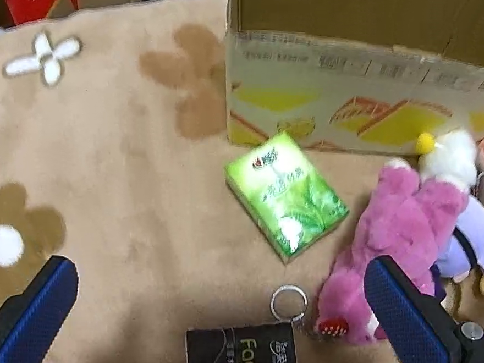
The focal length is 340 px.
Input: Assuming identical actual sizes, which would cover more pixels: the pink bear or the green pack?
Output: the pink bear
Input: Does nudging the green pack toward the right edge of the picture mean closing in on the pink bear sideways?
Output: yes
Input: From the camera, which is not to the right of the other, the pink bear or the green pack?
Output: the green pack
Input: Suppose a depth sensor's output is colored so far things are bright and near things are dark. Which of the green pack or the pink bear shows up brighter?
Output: the green pack
